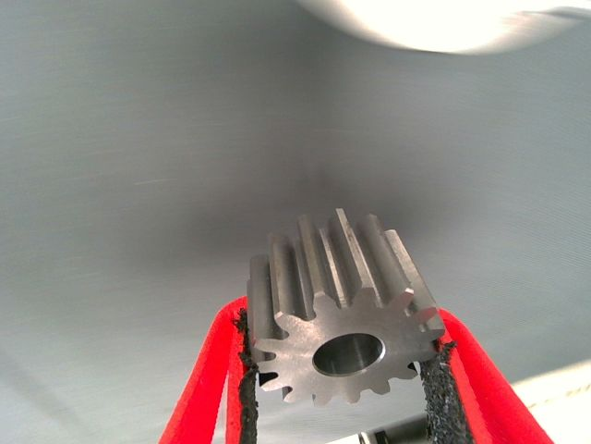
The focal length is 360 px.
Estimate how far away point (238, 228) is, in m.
0.137
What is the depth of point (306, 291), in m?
0.074
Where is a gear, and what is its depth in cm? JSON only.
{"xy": [343, 316], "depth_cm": 7.0}
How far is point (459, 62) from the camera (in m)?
0.118
